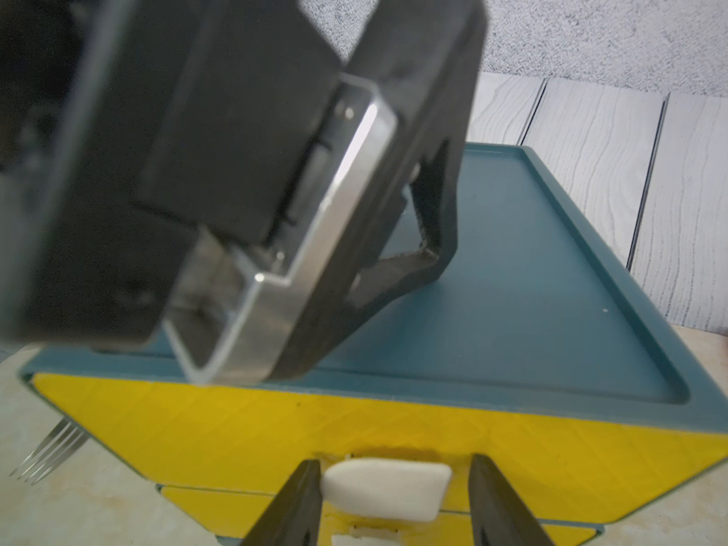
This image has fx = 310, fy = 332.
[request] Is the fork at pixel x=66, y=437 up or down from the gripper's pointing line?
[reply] down
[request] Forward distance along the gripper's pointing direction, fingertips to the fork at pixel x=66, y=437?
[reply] about 4.8 in
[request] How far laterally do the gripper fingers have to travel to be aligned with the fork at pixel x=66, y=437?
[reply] 11.6 in left
